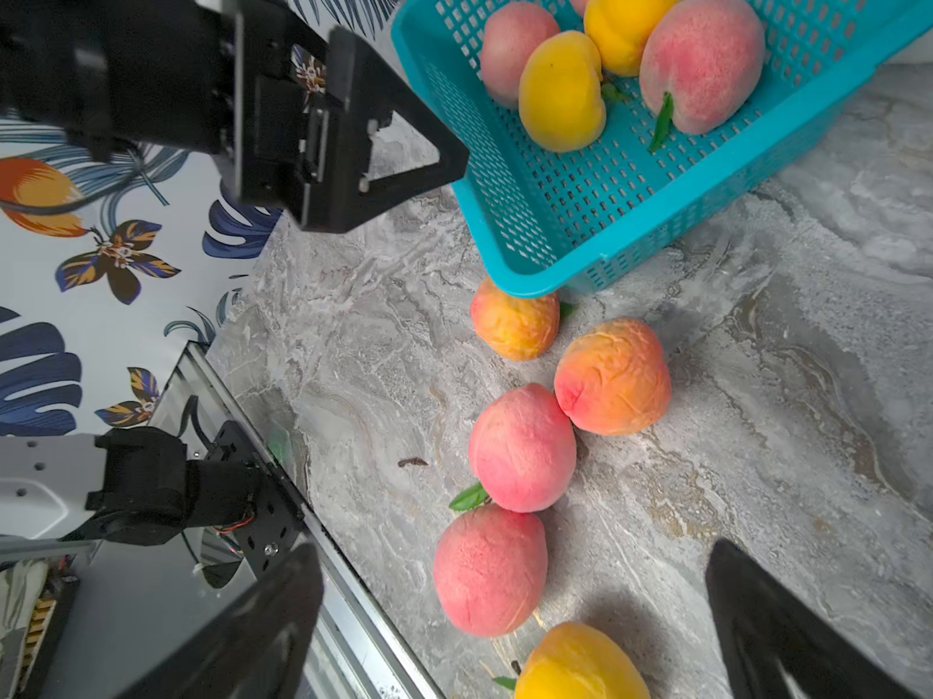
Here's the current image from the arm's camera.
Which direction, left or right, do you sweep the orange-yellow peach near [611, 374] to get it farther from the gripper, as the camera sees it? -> Right
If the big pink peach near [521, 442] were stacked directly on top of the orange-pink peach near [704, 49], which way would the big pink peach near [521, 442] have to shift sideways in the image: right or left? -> Right
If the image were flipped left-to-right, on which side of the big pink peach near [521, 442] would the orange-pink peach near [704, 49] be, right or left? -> Left
